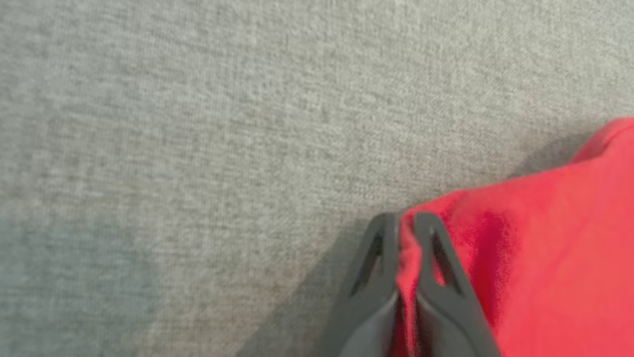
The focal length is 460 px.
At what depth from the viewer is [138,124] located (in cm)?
9.2

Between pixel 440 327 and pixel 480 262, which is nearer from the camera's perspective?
pixel 440 327

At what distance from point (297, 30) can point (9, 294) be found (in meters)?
0.074

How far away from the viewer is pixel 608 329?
133mm

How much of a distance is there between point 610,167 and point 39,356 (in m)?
0.155

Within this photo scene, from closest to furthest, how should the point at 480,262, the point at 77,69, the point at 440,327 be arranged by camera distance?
the point at 440,327 < the point at 77,69 < the point at 480,262

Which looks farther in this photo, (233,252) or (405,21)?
(405,21)

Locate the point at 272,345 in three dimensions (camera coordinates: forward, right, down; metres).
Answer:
(0.095, -0.009, 0.034)

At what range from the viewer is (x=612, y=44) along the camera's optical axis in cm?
15.8

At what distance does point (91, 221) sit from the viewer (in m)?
0.087

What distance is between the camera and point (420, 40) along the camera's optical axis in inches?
4.77

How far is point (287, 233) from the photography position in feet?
0.326

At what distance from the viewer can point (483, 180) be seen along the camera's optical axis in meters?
0.122

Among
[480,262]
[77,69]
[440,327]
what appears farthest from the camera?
[480,262]

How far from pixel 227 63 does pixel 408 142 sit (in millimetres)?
46

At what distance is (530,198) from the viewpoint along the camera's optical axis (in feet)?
0.393

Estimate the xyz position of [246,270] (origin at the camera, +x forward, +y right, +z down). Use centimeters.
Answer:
(9.5, -1.4, 1.9)

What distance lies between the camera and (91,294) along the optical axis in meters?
0.085

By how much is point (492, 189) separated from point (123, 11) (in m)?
0.093

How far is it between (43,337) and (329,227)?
5.5 centimetres

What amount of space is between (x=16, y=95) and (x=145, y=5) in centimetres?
2.8

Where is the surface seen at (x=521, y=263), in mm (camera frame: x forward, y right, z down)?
(114, 54, 23)
